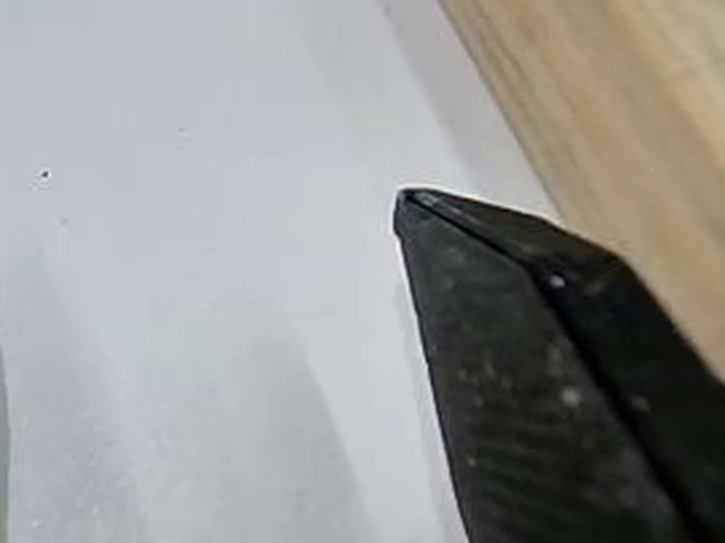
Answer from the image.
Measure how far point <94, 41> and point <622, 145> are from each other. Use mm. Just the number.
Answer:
83
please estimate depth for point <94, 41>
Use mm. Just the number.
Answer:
127
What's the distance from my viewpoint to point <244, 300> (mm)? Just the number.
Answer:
114
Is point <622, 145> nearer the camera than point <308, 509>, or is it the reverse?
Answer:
point <308, 509>
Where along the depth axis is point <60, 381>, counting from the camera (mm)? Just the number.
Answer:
101
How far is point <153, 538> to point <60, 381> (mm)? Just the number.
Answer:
22
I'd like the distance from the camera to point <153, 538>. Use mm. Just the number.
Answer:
96
